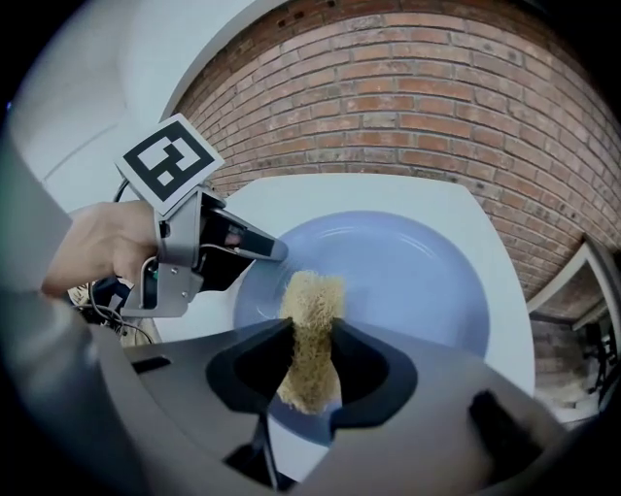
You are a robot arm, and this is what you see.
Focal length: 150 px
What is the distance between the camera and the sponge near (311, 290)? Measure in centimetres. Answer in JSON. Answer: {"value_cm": 10.4}
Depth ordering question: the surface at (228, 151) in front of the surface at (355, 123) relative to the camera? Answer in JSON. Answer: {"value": false}
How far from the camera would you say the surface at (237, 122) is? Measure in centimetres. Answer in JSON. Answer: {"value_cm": 60.1}
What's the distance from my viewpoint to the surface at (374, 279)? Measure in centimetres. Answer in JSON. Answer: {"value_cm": 16.5}
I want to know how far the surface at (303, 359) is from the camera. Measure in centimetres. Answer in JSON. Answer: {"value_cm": 9.3}
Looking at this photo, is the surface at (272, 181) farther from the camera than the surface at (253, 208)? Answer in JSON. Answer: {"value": true}
